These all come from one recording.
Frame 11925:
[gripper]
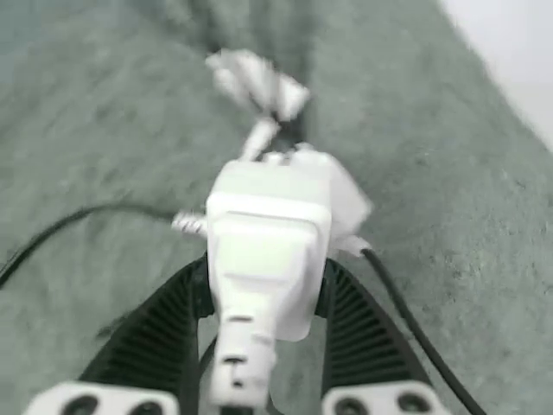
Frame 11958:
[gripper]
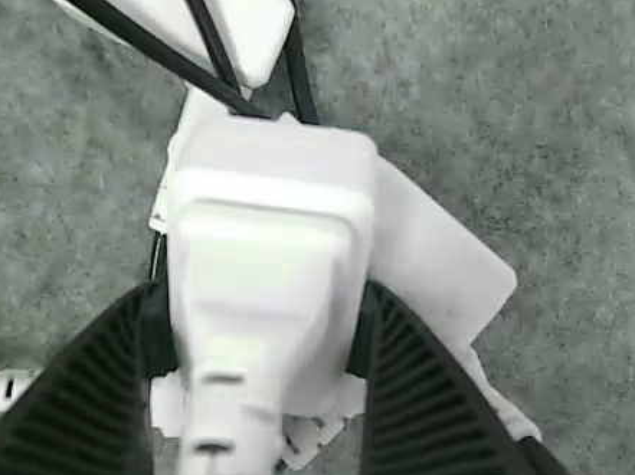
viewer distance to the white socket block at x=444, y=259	13.8 centimeters
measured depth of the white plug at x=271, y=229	10.6 centimeters
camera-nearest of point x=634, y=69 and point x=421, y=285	Point x=421, y=285
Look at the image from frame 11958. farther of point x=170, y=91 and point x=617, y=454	Point x=617, y=454
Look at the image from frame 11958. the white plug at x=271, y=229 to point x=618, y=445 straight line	14.7 centimeters
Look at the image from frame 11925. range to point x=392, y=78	29.0 centimeters
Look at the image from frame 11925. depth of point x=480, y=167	31.0 centimeters
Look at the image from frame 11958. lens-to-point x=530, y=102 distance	19.1 centimeters
